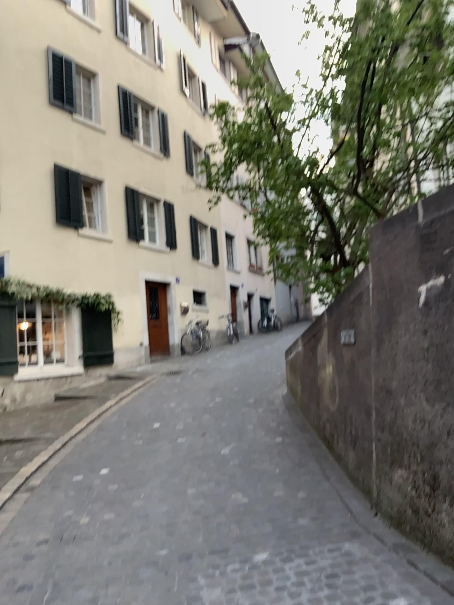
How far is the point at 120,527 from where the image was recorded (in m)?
3.86

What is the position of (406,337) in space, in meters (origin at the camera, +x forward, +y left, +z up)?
(3.35, -1.18, -0.25)

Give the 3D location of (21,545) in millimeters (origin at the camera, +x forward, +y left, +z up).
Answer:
(3715, 1512, -1795)

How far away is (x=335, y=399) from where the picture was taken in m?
4.78

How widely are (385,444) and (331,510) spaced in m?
0.70

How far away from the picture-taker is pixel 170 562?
3.22 m

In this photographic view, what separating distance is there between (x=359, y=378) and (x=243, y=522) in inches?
55.9

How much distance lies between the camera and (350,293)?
451 centimetres

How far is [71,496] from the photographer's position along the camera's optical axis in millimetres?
4652

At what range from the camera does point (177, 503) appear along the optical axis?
166 inches

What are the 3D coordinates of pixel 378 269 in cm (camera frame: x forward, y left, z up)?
(374, -111, 23)

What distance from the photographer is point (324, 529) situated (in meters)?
3.49

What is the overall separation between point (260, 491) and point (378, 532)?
118cm

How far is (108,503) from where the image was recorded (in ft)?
14.3

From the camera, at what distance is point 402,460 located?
3.32m
